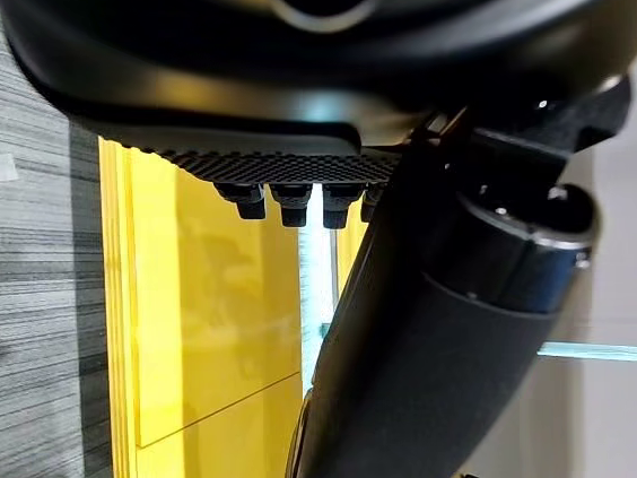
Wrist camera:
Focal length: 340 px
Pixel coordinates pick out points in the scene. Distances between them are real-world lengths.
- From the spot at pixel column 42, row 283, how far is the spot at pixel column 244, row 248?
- Measured in 3D, the distance from the spot at pixel column 42, row 283 to the spot at pixel column 244, row 248 is 349 mm.
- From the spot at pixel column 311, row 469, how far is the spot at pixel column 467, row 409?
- Measured in 3D, the distance from the spot at pixel column 311, row 469 to the spot at pixel column 467, row 409 is 46 mm.
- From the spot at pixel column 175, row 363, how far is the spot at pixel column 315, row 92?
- Measured in 3D, the distance from the spot at pixel column 175, row 363 to the spot at pixel column 315, row 92 is 610 mm.
